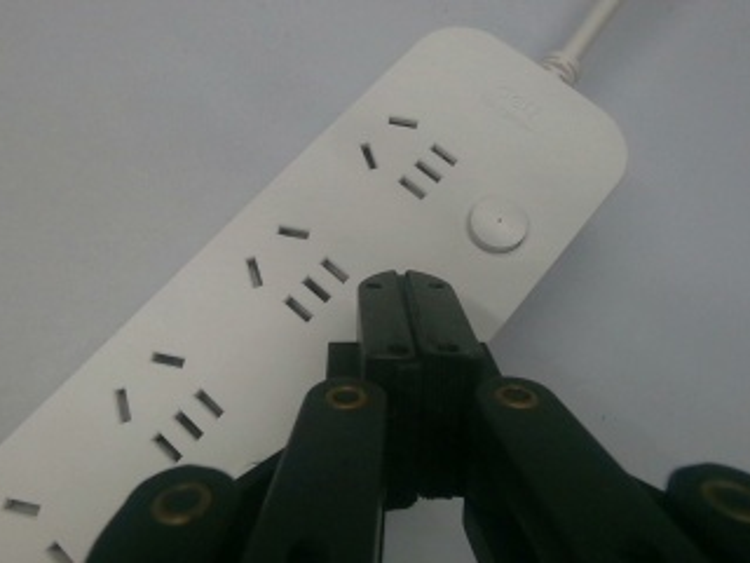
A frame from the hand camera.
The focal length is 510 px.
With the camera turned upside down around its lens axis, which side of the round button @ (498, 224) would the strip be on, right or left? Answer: Right.
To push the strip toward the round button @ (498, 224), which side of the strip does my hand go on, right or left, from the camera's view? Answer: Left.
